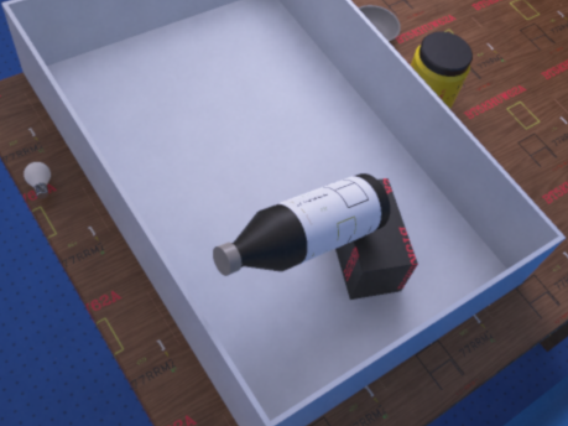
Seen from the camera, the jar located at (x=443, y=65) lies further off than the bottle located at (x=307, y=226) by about 221mm.
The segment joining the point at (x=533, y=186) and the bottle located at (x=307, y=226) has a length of 428mm.
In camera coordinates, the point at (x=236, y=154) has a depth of 900mm.
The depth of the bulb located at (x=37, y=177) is 821mm.
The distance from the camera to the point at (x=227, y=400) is 711mm.
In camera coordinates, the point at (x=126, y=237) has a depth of 800mm.
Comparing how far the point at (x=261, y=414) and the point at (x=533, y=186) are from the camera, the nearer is the point at (x=261, y=414).
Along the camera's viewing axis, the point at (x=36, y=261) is 1720mm out.
